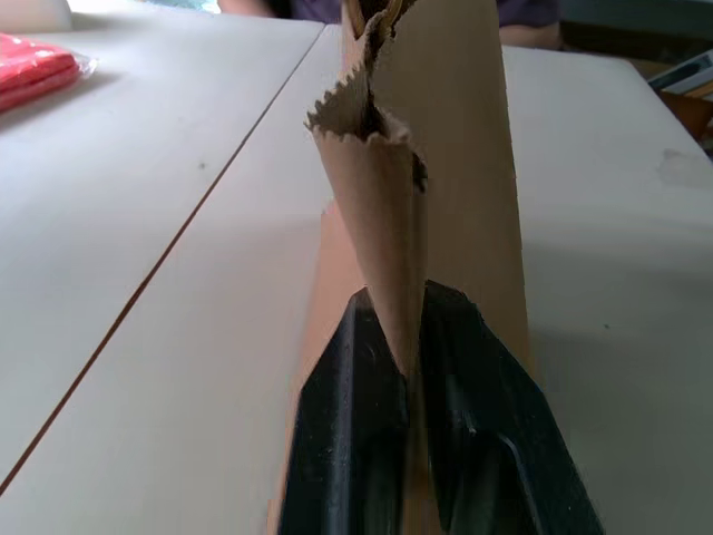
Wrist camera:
true distance the spot at pixel <226, 227> to the spot at pixel <225, 302> = 6 centimetres
estimated depth of the spot at pixel <213, 387> = 18 centimetres
d(the spot at pixel <168, 318>, the spot at pixel <247, 132>) = 18 centimetres
